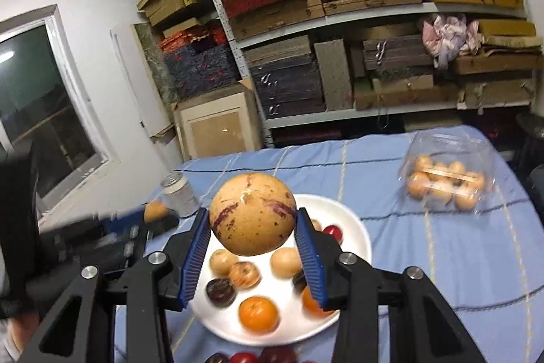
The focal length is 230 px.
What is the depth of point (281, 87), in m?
1.314
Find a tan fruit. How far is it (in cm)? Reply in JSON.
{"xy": [251, 212], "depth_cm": 10.1}
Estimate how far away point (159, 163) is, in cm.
157.7
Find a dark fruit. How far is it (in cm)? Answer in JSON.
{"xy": [220, 291], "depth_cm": 26.9}
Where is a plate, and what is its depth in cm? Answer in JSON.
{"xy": [296, 327], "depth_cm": 21.2}
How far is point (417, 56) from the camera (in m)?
0.879
